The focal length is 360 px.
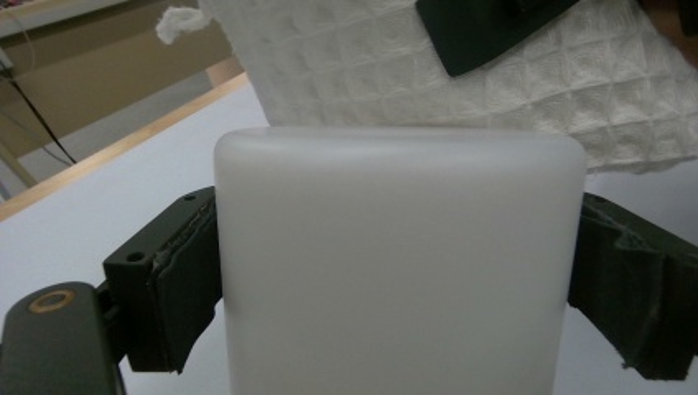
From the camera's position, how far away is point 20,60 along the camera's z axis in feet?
3.726

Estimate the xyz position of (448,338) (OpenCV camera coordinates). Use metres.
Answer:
(0.017, 0.024, 0.062)

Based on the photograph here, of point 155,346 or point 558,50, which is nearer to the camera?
point 155,346

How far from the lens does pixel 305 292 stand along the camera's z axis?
0.063 m

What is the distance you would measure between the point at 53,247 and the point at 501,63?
1.092 feet

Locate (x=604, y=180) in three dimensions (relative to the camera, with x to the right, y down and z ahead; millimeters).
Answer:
(173, -12, 240)

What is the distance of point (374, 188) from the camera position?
0.058 meters

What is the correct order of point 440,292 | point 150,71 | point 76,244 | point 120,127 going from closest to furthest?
1. point 440,292
2. point 76,244
3. point 150,71
4. point 120,127

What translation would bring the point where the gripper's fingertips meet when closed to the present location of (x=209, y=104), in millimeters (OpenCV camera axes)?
(-182, -118, 330)

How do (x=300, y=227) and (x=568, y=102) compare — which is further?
(x=568, y=102)

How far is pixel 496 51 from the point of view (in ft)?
0.329

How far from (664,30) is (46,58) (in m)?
1.599

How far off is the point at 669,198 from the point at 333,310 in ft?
0.832

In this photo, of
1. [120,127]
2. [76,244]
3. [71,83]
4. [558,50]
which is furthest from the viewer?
[120,127]

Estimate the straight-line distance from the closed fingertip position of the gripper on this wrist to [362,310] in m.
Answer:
0.053

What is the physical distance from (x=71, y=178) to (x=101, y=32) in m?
1.228

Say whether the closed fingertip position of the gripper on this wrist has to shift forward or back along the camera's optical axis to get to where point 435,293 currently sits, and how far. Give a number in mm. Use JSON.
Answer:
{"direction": "back", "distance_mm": 52}

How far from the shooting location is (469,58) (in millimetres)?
102

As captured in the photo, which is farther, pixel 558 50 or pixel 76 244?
pixel 76 244

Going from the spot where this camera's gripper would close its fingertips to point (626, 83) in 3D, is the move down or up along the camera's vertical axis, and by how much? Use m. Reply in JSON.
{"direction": "up", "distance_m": 0.036}

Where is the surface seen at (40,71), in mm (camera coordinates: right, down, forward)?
(-1026, -420, 1181)

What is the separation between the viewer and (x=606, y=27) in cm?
10.3

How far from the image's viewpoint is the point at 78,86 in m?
1.279

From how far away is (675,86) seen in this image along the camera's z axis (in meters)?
0.107

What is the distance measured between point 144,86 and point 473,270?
5.648 feet

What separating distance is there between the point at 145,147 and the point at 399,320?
1.303ft

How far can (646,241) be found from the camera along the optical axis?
67mm
